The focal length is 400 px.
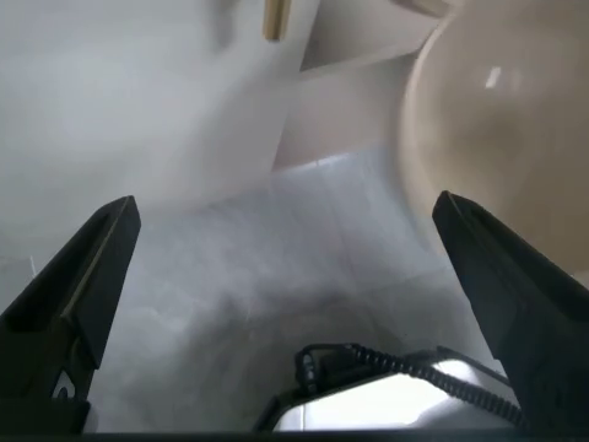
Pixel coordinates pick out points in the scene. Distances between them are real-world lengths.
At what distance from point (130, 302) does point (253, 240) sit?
0.255 metres

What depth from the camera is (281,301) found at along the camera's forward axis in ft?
2.488

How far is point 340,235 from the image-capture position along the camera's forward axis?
0.796m

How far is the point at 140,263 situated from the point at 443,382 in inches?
20.84

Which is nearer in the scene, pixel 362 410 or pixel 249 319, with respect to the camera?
pixel 362 410

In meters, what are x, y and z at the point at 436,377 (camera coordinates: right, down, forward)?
(0.170, 0.189, 0.492)

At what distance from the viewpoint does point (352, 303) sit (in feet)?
2.552

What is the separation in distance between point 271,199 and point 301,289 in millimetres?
183

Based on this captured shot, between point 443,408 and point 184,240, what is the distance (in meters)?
0.497

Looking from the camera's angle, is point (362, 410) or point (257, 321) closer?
point (362, 410)

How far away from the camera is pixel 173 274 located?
0.727 meters

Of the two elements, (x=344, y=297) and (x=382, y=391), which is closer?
(x=382, y=391)

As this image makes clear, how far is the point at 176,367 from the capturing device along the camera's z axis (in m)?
0.708

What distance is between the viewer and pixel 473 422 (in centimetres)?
49.6

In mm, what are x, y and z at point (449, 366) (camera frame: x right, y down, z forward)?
(193, 182, 510)

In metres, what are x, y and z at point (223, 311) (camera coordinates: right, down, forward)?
(-0.134, 0.170, 0.739)

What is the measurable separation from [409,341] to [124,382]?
0.534 metres

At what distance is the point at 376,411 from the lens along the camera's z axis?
491 mm

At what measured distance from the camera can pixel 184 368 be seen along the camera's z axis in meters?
0.711

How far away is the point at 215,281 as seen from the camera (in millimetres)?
743

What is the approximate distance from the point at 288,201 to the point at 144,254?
294mm
